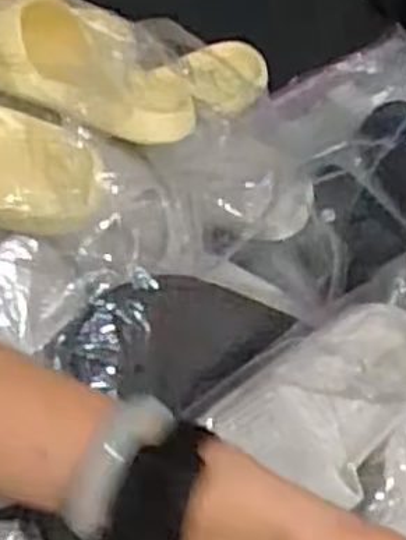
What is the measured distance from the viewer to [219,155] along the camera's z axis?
0.749m

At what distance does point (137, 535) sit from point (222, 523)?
3.9cm

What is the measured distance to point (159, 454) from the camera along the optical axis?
0.383m

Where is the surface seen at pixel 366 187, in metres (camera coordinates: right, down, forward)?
(0.150, -0.075, 0.867)

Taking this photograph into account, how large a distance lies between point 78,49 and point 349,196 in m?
0.301

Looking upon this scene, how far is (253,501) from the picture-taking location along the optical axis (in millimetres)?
376

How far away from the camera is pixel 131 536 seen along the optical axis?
15.36 inches

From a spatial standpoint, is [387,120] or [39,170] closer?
[39,170]

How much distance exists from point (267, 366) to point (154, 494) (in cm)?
28.4

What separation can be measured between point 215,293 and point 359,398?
13.1 cm

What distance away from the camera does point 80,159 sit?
0.649 metres

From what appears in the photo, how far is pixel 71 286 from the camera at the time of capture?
0.642 meters

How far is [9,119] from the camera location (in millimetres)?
656

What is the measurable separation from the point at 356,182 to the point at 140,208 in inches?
10.57

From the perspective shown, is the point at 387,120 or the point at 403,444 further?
the point at 387,120

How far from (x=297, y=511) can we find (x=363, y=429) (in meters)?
0.302

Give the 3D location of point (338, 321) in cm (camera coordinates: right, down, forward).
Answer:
(9.9, 3.9, 68.1)

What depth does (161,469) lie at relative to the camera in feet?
1.257

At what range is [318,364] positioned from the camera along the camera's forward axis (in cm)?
66.4

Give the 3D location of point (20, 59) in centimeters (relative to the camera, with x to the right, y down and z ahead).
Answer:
(-14.0, -16.0, 69.4)
